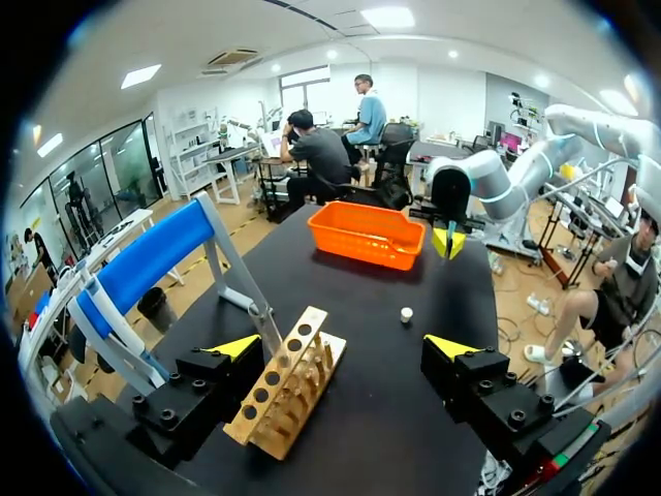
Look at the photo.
Straight-line distance, the surface at [522, 185] to the surface at [249, 207]: 3.02 meters.
The surface at [249, 207] appears at a camera distance of 2.80 meters.
The real-world distance between the surface at [364, 326] and the surface at [382, 191] is approximately 1.11 meters.
In this photo, of the surface at [219, 242] and the surface at [382, 191], the more distant one is the surface at [382, 191].
Out of the surface at [174, 127] and the surface at [256, 87], closest to the camera is the surface at [174, 127].
The camera sees the surface at [364, 326] at a depth of 0.42 meters.
